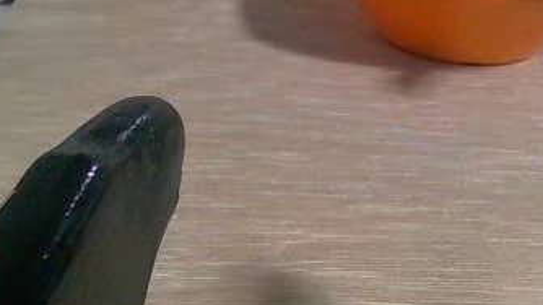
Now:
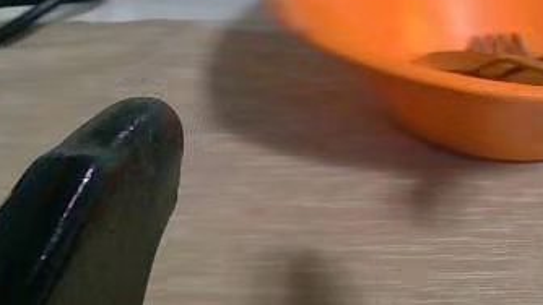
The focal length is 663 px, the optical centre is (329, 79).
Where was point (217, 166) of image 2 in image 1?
[257, 60]
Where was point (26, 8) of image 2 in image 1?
out of view
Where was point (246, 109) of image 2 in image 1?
[273, 29]
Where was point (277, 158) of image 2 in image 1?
[300, 57]
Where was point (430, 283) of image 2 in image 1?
[411, 121]
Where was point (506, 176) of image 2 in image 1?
[464, 72]
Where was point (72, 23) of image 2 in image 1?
out of view
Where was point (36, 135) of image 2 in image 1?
[118, 39]
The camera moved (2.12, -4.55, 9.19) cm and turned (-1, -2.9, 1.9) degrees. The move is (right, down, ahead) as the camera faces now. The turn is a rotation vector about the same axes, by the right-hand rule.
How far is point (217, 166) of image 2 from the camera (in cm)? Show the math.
Same point in image 1: (257, 60)
Lens distortion: small
With the camera's turn undone = (257, 60) rotated by (1, 2.9, -1.9) degrees = (290, 50)
Shift in y = 50 - 166 = -116 px
Pixels from centre = 50 - 79 = -29 px
Depth = (focal length · move down - pixels from centre · move ahead) / shift = (663 · (-4.55) - (-29) · 9.19) / (-116) = (-3016.65 - (-266.51)) / (-116) = -2750.14 / (-116) = 23.7 cm
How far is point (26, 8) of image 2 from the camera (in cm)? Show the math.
Same point in image 1: out of view, so can't triangulate
Estimated depth ≈ 34.2 cm
